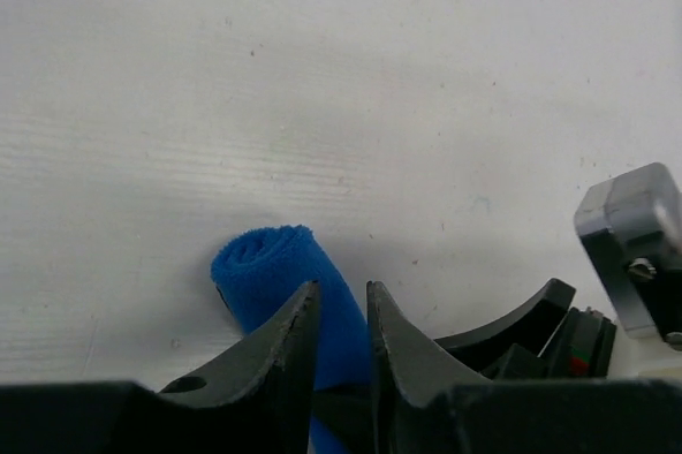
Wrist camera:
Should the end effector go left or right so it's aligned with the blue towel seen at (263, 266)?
Left.
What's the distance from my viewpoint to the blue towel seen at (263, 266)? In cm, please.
18.4 cm.
